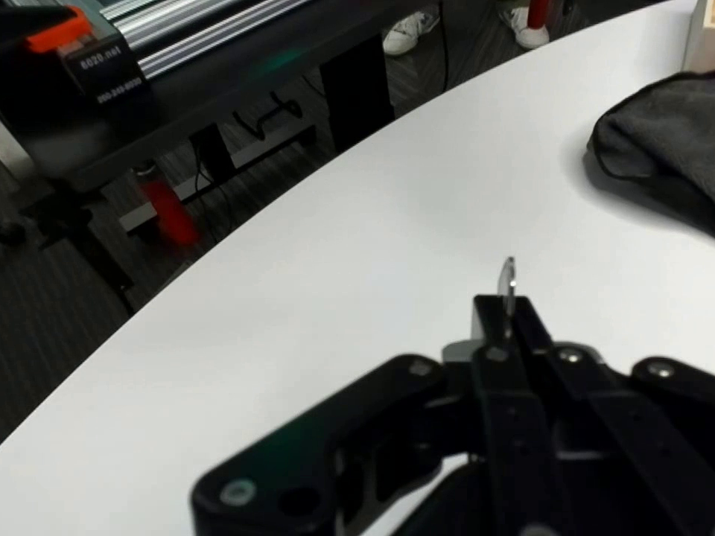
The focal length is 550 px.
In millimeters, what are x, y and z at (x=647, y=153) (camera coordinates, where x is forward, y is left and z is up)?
(365, -201, 79)

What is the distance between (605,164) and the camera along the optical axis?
377mm

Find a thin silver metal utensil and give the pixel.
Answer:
(509,278)

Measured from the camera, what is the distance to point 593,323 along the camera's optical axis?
0.329 meters

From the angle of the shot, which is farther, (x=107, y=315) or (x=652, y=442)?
(x=107, y=315)

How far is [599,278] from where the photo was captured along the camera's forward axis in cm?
34.8

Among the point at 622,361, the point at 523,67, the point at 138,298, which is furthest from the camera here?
the point at 138,298

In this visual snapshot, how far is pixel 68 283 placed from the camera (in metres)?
1.465

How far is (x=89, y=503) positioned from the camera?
31.3cm

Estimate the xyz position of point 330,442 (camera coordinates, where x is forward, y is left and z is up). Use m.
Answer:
(0.097, 0.005, -0.031)

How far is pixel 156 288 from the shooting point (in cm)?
137.0

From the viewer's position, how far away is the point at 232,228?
1.470 m

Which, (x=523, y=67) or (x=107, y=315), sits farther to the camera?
(x=107, y=315)

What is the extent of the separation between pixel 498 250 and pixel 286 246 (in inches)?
6.00

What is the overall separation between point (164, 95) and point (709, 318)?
14.86 inches

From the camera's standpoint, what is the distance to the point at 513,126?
1.464ft

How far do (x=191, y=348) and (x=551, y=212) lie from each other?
26.5 centimetres

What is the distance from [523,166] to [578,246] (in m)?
0.086
